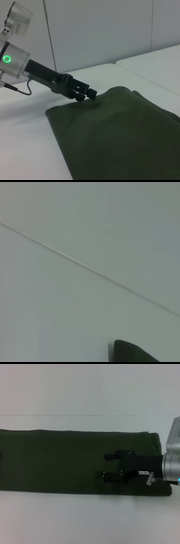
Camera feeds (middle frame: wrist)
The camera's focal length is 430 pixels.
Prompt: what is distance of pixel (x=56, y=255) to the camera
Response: 34.7 cm

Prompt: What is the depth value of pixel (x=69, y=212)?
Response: 41.5 cm

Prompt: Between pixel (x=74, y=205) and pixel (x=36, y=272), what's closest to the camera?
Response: pixel (x=36, y=272)

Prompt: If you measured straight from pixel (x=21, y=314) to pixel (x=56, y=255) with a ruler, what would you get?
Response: 8.6 cm

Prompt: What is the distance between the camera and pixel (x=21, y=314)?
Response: 27.3 cm

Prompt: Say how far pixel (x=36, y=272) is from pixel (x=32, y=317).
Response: 4.9 cm

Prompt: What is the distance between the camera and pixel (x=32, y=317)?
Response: 27.6 cm

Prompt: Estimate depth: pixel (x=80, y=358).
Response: 27.1 cm

